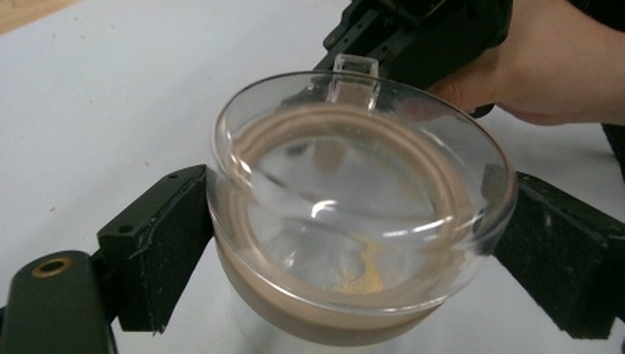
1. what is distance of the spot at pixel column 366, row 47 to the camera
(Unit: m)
Roughly 0.169 m.
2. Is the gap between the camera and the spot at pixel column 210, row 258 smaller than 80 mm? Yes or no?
No.
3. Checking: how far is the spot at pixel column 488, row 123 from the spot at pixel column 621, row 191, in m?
Looks like 0.108 m.
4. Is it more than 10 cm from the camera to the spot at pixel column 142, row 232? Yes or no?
No.
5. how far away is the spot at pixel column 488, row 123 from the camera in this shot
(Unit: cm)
Maybe 27.4 cm.
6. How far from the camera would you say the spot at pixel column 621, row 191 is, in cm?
It's roughly 24.5 cm from the lens.
